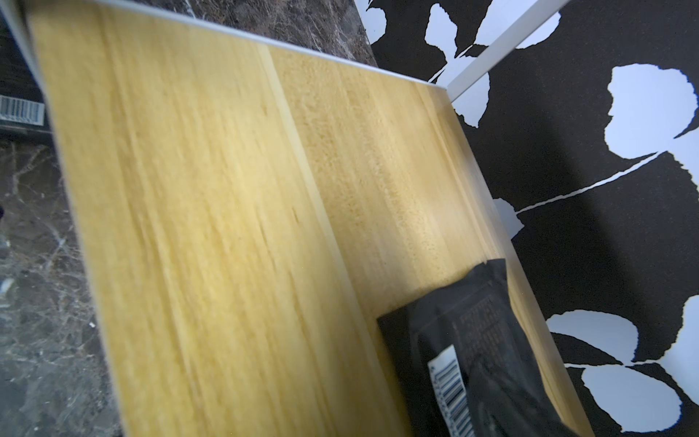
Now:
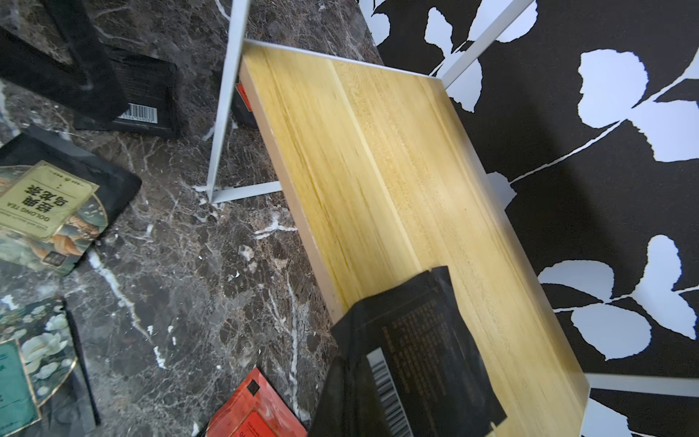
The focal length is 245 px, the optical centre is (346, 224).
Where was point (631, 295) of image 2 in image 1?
[659, 361]
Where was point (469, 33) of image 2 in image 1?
[477, 35]
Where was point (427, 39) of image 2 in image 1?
[428, 40]
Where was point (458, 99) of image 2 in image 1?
[460, 111]
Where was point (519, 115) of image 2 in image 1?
[532, 136]
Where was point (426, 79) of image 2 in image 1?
[426, 87]
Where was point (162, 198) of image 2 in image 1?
[37, 237]
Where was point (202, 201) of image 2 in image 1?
hidden
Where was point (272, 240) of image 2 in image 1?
hidden
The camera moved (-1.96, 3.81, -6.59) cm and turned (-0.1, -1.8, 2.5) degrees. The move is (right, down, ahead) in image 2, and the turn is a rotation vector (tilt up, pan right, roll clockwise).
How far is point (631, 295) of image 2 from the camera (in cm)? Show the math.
Same point in image 1: (659, 361)
Lens distortion: small, but non-square pixels can throw off triangulation
Depth ≈ 32.6 cm
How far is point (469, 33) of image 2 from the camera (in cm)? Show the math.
Same point in image 1: (477, 35)
Lens distortion: small, but non-square pixels can throw off triangulation
Depth ≈ 41.2 cm
